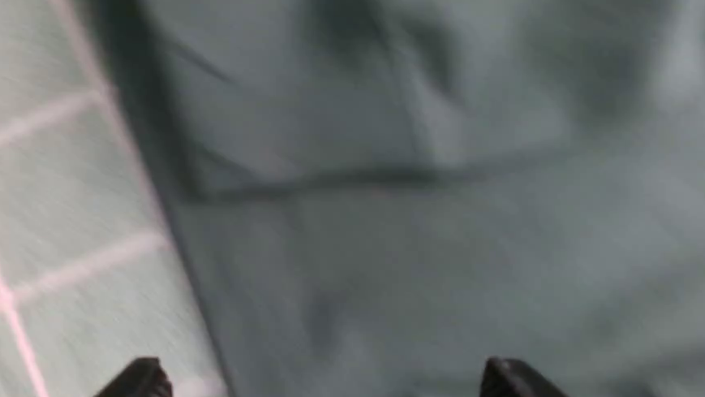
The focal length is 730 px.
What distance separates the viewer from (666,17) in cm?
18.6

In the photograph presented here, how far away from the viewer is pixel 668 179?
0.18 metres

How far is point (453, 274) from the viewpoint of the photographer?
0.18m

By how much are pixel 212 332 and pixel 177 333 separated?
0.01 metres

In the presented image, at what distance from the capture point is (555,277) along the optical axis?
0.602ft

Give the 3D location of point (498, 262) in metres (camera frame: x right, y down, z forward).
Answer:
(0.036, 0.016, 0.184)

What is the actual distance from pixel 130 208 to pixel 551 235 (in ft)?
0.35

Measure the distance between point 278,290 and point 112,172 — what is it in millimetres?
54

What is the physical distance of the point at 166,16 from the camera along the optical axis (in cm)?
19.0

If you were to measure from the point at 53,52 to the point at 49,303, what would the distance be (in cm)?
6.7

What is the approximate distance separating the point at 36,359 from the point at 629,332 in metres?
0.15

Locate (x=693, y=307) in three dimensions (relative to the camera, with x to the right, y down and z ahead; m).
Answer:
(0.083, 0.027, 0.183)

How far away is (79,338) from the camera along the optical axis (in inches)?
7.47

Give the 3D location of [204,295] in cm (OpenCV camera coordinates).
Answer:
(-3.8, 2.5, 18.6)

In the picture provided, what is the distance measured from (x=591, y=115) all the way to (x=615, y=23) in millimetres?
23

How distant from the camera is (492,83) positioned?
0.19 m

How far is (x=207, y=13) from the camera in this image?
0.622ft

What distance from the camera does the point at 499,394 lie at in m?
0.11
